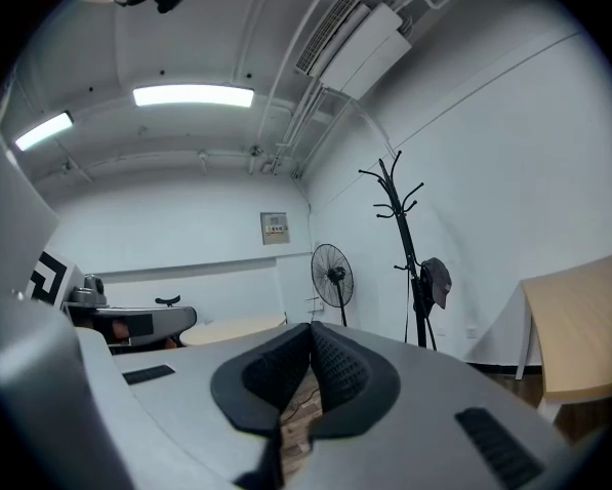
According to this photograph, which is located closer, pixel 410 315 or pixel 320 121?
pixel 410 315

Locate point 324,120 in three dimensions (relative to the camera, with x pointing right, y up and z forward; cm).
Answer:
(27.6, 191.9, 200.4)

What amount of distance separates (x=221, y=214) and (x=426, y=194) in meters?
2.653

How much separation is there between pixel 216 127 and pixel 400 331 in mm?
3619

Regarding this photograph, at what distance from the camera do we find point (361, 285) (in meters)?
1.927

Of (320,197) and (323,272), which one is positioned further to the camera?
(320,197)

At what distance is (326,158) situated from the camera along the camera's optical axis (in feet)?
7.678

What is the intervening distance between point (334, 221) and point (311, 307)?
1491 millimetres

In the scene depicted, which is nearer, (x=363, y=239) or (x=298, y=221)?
(x=363, y=239)

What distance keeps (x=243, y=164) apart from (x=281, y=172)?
2.449 ft

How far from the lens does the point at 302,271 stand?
2681 millimetres

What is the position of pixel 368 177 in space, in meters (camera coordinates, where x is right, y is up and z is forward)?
(0.747, 0.806, 1.699)

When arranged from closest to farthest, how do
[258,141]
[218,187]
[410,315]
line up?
[410,315], [258,141], [218,187]

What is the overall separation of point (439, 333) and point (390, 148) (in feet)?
6.226

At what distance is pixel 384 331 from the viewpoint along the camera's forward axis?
5.239 feet

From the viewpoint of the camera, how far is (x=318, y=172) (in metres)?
2.587

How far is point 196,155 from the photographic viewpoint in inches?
78.26

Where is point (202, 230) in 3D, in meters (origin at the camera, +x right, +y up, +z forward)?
(-1.556, 0.221, 2.092)

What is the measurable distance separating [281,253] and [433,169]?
228.5 centimetres

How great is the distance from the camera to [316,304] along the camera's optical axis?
8.421 feet

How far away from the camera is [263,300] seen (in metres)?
2.359

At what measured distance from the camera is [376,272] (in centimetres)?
170.8

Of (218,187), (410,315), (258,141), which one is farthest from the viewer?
(218,187)
